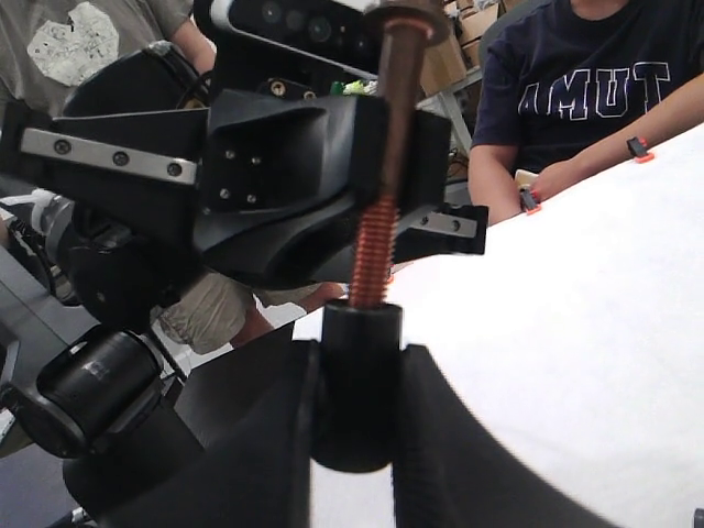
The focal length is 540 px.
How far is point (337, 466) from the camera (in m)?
0.11
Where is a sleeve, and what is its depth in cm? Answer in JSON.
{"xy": [497, 127], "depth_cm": 101.7}
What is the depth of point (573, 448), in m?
0.33
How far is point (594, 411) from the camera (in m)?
0.34
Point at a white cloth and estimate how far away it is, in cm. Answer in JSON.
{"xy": [565, 334], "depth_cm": 41.9}
